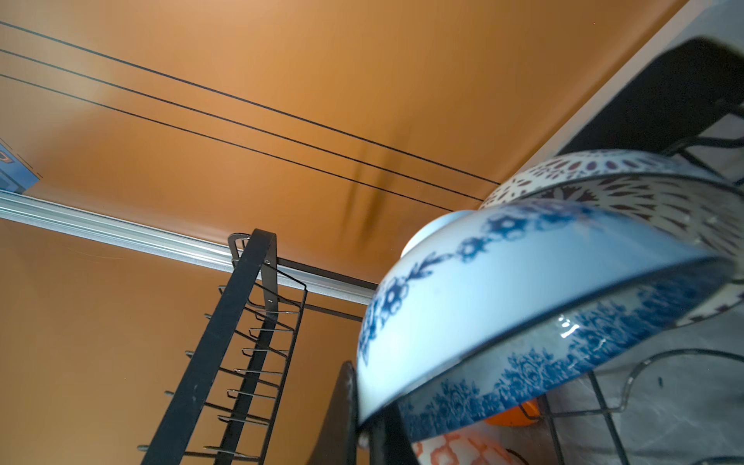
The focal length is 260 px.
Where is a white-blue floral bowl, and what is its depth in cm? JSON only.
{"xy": [538, 285], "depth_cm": 5.2}
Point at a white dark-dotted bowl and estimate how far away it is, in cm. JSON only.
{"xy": [665, 192], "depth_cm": 12.4}
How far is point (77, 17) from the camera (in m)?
0.260
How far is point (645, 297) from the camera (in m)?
0.091
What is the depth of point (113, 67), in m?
0.297
